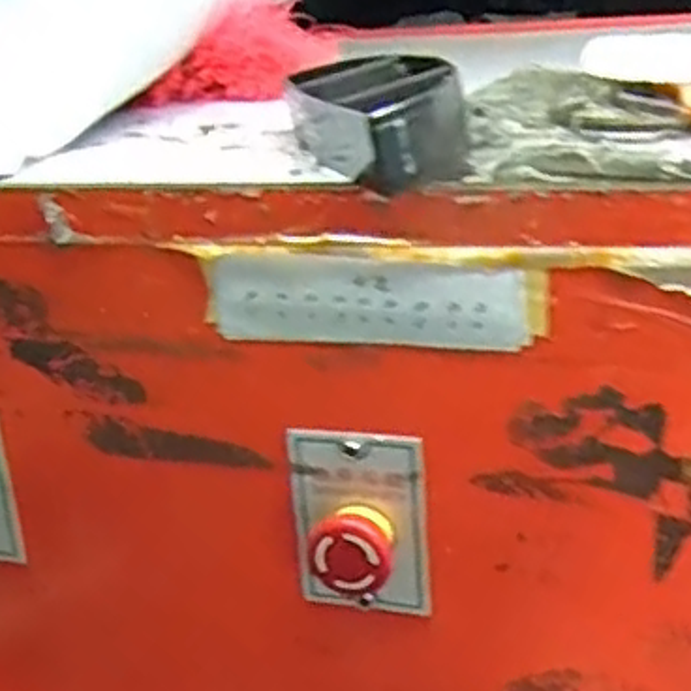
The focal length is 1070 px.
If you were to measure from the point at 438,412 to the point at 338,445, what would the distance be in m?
0.048

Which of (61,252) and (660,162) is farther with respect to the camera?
(61,252)

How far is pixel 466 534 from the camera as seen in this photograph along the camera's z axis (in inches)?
18.38

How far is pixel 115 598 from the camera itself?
76.5 centimetres

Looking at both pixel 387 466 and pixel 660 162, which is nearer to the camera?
pixel 660 162

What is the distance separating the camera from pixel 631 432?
0.431 meters

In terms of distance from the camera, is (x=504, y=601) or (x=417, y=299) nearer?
(x=417, y=299)

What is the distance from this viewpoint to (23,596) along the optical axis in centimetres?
75.7

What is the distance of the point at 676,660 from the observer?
465 mm

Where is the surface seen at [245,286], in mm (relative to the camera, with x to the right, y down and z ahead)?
(-42, -25, 449)

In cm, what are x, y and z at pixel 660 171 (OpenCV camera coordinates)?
(11.6, -6.4, 39.7)

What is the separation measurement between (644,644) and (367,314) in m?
0.186

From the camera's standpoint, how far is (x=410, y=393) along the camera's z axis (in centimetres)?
45.4

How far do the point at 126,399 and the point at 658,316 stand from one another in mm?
243

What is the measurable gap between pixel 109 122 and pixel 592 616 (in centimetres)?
36.1

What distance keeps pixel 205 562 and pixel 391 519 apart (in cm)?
25.3

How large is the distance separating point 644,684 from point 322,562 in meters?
0.151

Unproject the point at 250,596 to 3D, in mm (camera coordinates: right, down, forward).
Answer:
(-63, 165, 706)

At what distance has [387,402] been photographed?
460 mm

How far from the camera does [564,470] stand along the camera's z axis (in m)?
0.450

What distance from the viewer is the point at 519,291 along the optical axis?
420mm
